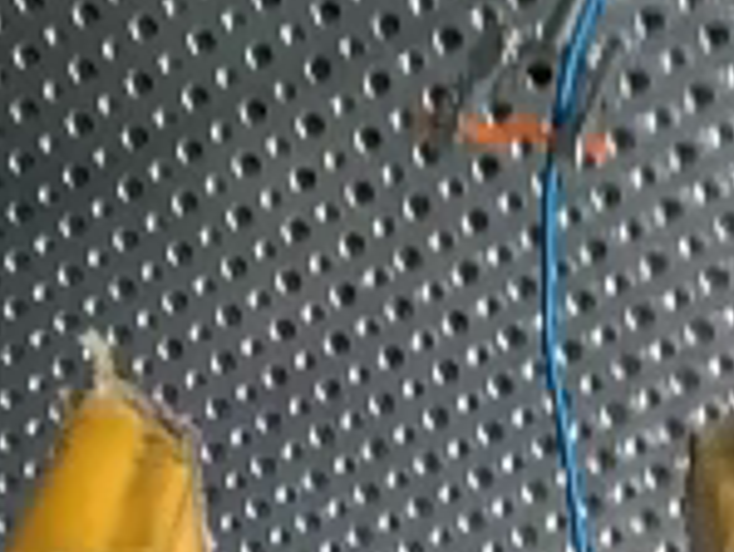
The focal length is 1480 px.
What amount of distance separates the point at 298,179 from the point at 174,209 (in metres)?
0.05

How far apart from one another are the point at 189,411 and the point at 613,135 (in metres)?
0.19

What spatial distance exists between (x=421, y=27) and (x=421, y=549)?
20.2 centimetres

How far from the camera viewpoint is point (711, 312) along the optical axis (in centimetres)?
48.1

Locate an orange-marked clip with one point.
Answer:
[509, 125]

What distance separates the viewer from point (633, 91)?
456mm

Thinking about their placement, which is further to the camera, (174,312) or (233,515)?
(233,515)

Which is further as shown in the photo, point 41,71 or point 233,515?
point 233,515

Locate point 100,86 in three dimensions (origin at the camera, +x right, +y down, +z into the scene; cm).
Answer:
(-8.9, -6.4, 49.9)

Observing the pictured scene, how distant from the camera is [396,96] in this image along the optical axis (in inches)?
18.66

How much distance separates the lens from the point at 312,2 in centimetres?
46.7

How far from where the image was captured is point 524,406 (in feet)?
1.69

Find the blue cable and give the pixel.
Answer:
(554,317)

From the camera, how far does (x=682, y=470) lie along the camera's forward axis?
51.1cm

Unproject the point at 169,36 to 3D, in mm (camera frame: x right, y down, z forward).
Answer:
(-64, -78, 485)

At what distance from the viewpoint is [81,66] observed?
500 millimetres

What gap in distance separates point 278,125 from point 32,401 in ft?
0.52

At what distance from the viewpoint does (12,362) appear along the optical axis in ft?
1.84

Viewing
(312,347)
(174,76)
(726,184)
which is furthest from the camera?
(312,347)
